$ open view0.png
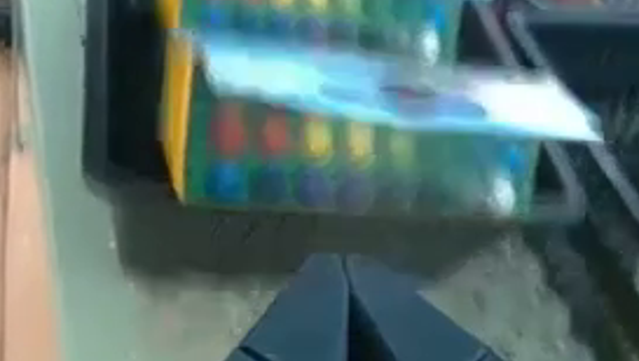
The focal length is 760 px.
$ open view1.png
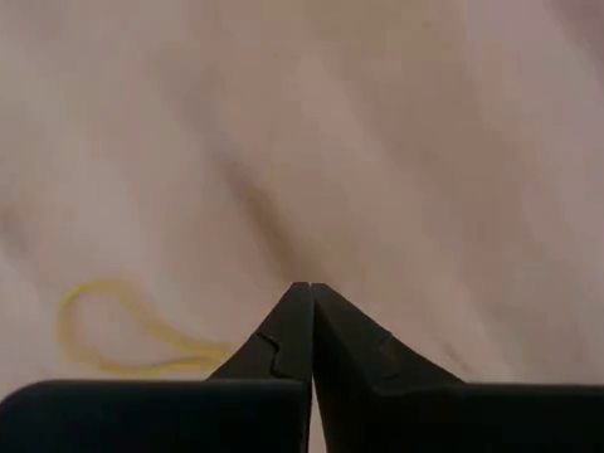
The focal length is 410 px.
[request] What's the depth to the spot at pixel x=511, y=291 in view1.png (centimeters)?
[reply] 15.8 centimeters
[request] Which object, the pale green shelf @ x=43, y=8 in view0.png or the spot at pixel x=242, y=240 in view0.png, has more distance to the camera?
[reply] the pale green shelf @ x=43, y=8 in view0.png
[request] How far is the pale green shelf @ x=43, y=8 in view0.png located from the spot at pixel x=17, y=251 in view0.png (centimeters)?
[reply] 15.4 centimeters
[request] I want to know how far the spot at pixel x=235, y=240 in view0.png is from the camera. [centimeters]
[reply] 18.2 centimeters
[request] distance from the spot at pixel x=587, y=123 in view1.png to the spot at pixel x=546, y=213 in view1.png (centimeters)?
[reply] 3.4 centimeters
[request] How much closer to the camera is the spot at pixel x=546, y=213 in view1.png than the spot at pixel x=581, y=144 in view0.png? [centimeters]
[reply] 4.0 centimeters
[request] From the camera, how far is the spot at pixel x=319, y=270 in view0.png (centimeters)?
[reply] 10.0 centimeters
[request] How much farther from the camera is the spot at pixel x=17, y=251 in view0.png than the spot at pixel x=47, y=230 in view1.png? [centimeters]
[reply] 20.8 centimeters
